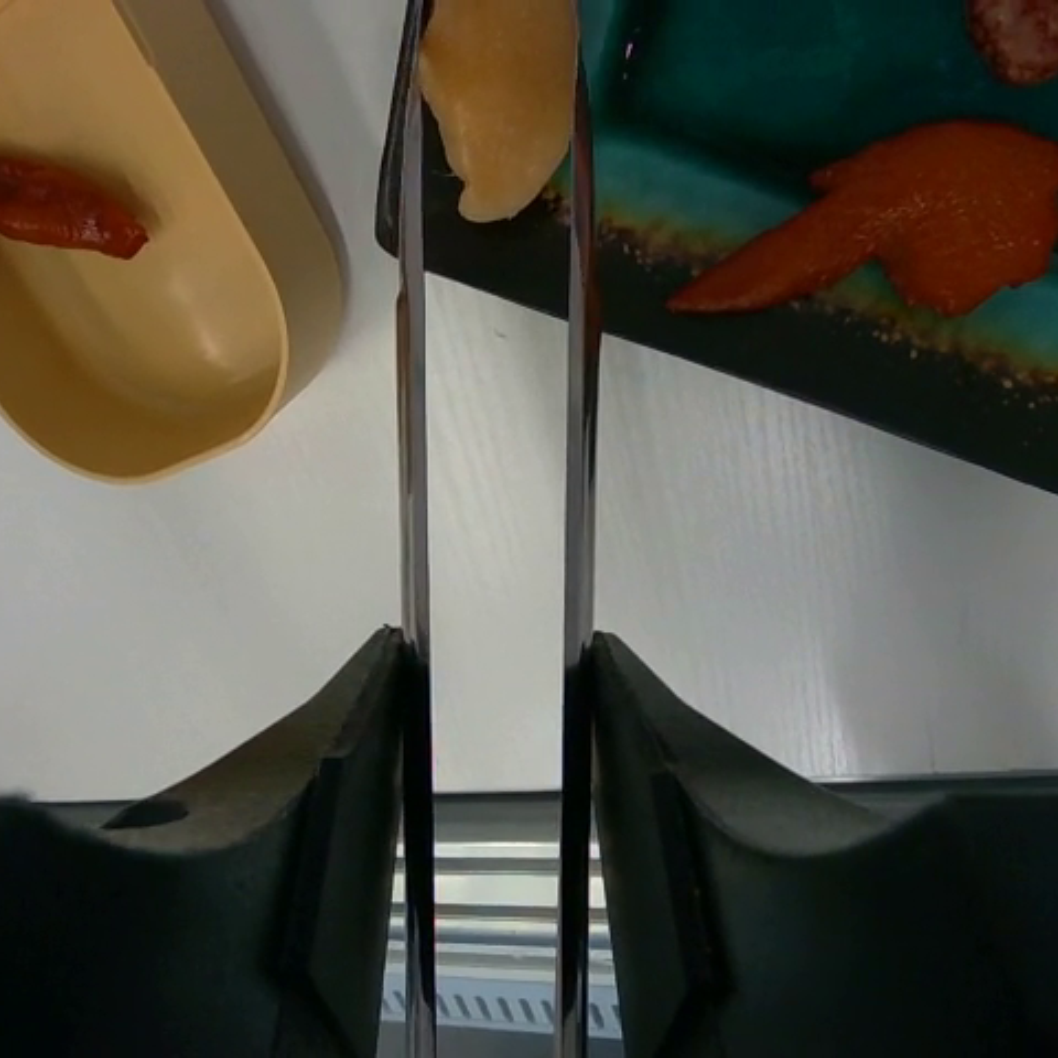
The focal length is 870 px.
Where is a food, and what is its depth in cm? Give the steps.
Pixel: (40, 203)
Endpoints: (18, 238), (34, 162)
Apparent size = sqrt((34 - 18)**2 + (238 - 162)**2) = 78 px
Real size ~ 2.1 cm
Distance from the camera = focal length * real size / apparent size = 870 * 2.1 / 78 = 23.4 cm
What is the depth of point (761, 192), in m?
0.194
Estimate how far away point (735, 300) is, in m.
0.196
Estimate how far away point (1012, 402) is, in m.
0.194
